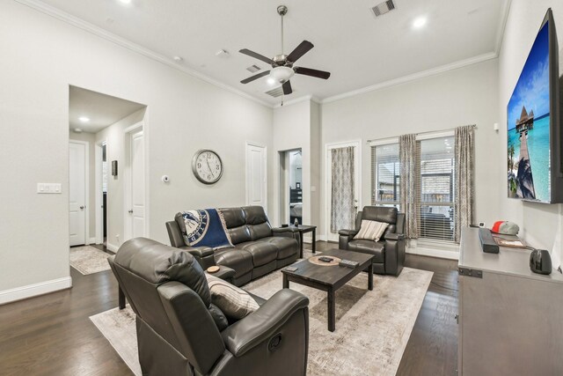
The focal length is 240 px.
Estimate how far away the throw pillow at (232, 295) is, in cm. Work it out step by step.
Opposite edges: (205, 278), (259, 305)
Physical size ~ 34.1 cm
Apparent size = sqrt((259 - 205)**2 + (305 - 278)**2) = 60 px
Depth = focal length * physical size / apparent size = 240 * 34.1 / 60 = 136.4 cm
